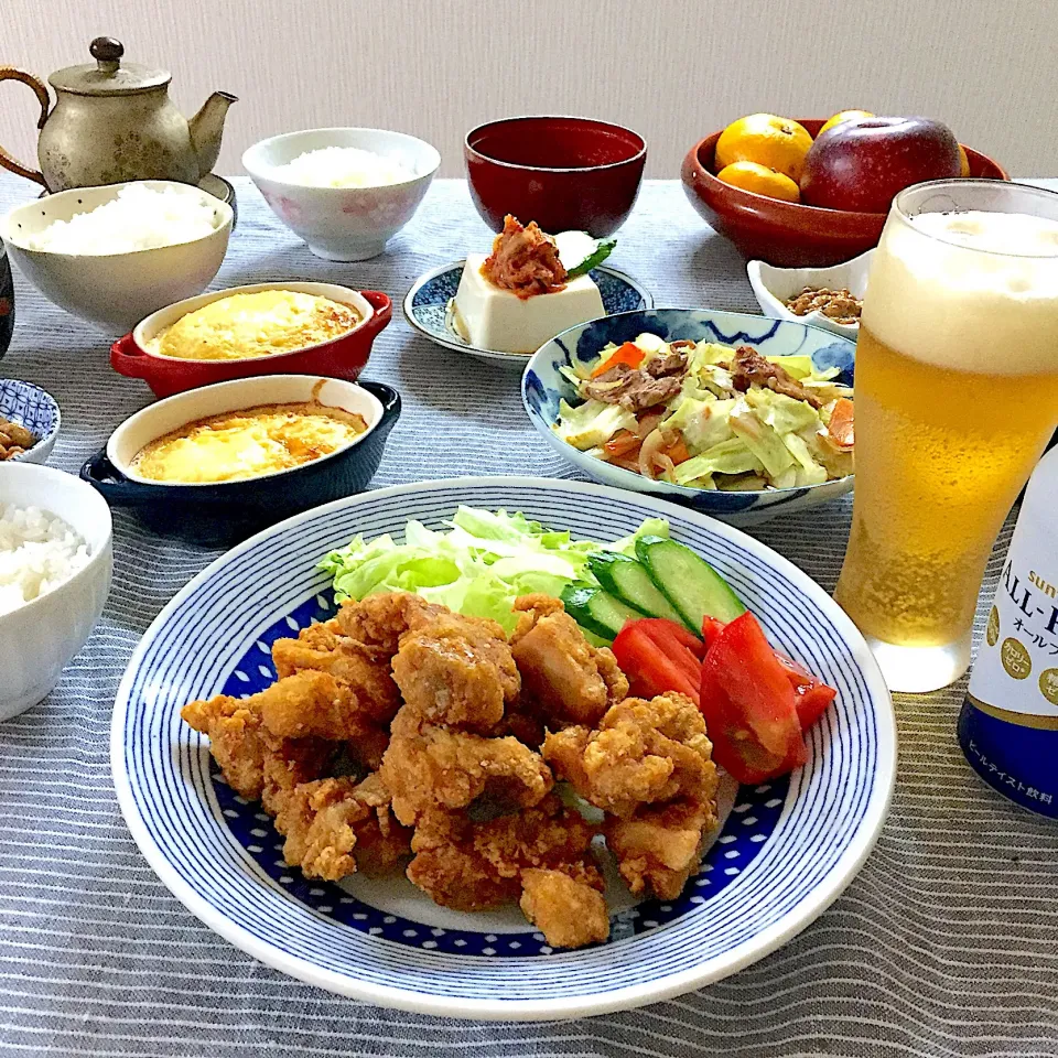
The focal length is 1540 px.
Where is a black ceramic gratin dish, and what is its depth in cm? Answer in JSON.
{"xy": [248, 495], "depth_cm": 63.9}
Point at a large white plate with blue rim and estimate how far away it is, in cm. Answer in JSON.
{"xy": [403, 924], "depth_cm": 50.4}
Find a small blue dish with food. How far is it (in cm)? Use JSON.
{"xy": [701, 408], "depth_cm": 70.8}
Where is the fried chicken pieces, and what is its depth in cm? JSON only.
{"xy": [468, 759], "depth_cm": 50.5}
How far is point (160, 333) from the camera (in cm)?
77.0
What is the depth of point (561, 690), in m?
0.53
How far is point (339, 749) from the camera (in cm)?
55.3
